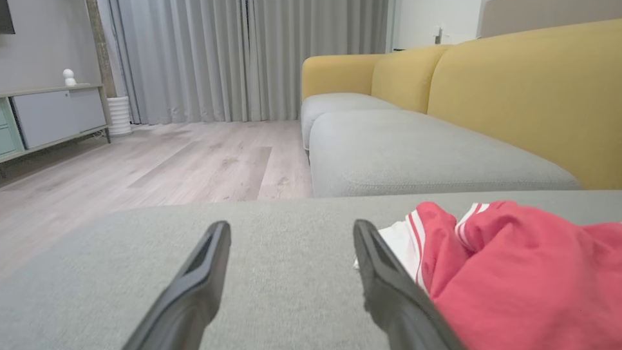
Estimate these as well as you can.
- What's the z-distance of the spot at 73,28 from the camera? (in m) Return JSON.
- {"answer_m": 2.744}
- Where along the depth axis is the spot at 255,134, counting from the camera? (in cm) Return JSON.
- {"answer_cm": 294.1}
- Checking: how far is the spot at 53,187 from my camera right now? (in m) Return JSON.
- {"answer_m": 1.608}
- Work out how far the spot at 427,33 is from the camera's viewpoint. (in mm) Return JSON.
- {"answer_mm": 2458}
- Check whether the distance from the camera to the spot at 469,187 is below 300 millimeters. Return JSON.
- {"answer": false}
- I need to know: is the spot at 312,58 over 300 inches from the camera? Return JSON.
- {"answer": false}
